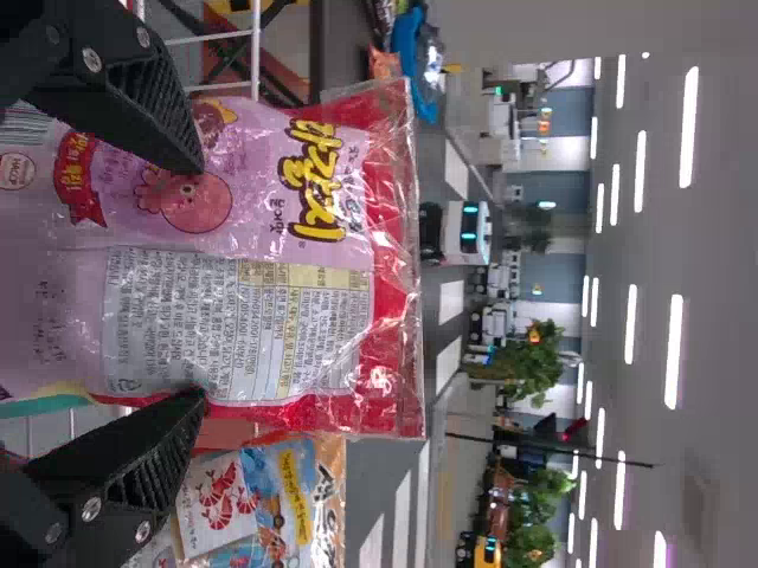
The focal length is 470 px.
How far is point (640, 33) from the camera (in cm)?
171.8
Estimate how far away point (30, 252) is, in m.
0.157
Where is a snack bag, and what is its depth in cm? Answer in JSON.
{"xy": [254, 281], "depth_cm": 17.5}
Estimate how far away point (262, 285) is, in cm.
17.6
